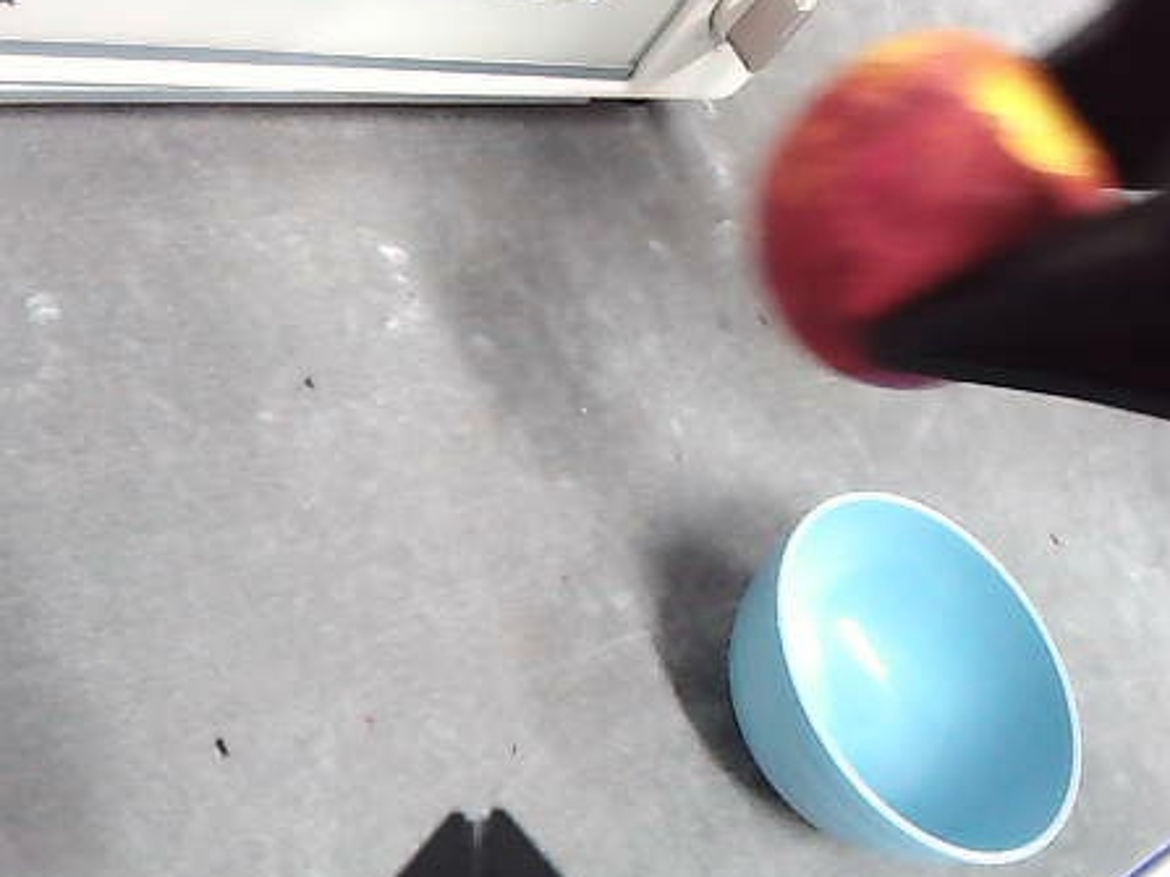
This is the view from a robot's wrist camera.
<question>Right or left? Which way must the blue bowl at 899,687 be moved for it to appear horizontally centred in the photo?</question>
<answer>left</answer>
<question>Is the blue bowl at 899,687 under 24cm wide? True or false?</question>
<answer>True.</answer>
